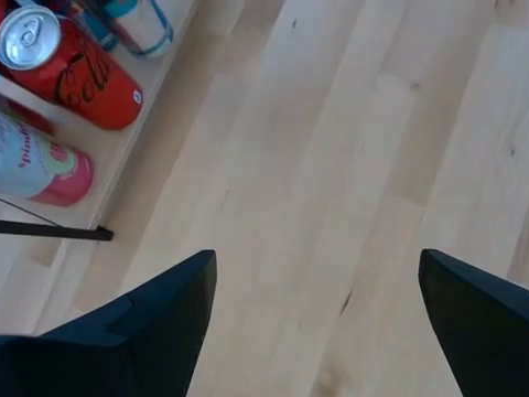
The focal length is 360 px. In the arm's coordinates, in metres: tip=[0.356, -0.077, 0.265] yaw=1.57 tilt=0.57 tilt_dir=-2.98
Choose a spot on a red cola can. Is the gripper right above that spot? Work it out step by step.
Red cola can: at (58, 64)
Going straight down, the gripper lands at: (318, 276)
Gap right in the image ~ -0.196 m
Gap up in the image ~ 0.158 m
Image right, in the arm's axes = (cos(yaw), sin(yaw)) = (cos(1.57), sin(1.57)) = (0.001, 1.000)
Image up, in the arm's axes = (-sin(yaw), cos(yaw)) = (-1.000, 0.001)
Move = gap right * image right + gap up * image up = -0.196 * (0.001, 1.000) + 0.158 * (-1.000, 0.001) = (-0.158, -0.196) m
Target = tip + move = (0.356, -0.077) + (-0.158, -0.196) = (0.198, -0.273) m
Distance to move = sqrt((-0.158)**2 + (-0.196)**2) = 0.252 m
Lined up (within 0.02 m)? 0.252 >= 0.02, so no
